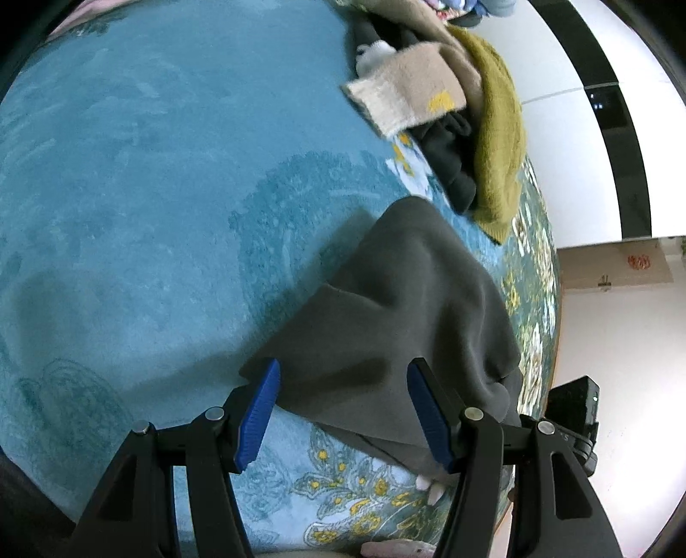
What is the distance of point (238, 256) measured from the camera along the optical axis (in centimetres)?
15.5

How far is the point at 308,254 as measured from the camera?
0.611 feet

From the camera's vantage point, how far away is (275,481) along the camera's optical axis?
0.15m

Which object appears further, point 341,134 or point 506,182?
point 506,182

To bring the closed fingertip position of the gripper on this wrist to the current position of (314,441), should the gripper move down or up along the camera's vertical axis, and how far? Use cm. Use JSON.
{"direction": "down", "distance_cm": 7.2}

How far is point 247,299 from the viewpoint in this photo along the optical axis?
15.7cm

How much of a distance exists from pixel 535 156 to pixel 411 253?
164.8 cm

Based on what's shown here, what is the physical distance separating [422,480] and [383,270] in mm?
266

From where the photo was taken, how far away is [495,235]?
0.40 m

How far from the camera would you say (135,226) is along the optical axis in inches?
4.52

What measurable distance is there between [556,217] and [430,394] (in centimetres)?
182.8

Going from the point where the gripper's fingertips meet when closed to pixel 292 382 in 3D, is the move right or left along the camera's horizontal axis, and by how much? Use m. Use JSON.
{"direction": "left", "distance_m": 0.027}

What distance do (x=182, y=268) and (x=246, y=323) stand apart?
0.169 feet

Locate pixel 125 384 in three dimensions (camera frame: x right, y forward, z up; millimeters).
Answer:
(-120, 105, -49)

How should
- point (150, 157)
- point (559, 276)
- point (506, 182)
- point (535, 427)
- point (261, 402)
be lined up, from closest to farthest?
point (535, 427) → point (261, 402) → point (150, 157) → point (506, 182) → point (559, 276)

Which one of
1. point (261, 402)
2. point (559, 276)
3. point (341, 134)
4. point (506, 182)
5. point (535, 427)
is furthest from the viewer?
point (559, 276)

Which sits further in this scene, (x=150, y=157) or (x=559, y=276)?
(x=559, y=276)

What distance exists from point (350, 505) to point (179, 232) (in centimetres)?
25.7

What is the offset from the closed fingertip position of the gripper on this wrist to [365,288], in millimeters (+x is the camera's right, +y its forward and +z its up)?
(15, 28, 39)

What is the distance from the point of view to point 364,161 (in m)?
0.23

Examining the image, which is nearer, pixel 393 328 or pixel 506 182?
pixel 393 328

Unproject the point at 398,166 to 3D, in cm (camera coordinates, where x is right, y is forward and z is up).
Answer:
(6.4, 26.6, 14.4)

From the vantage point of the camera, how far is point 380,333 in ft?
0.48

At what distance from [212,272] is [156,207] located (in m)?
0.06

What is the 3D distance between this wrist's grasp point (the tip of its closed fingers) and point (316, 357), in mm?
17

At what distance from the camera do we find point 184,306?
0.434ft

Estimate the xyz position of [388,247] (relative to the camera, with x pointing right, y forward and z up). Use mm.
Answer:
(30, 161, 30)
